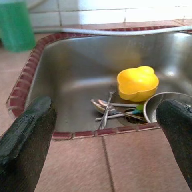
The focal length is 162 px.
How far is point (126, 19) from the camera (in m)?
0.48
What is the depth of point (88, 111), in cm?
39.9
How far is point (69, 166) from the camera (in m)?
0.12
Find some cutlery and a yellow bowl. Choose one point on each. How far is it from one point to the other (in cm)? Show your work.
Cutlery: at (107, 108), depth ≈ 39.1 cm
Yellow bowl: at (137, 83), depth ≈ 42.2 cm
Gap in the image plane ≈ 10.3 cm
Depth gap = 42.2 − 39.1 = 3.1 cm
Total distance = √(gap in the image plane² + depth gap²) = √(10.3² + 3.1²) = 10.8 cm
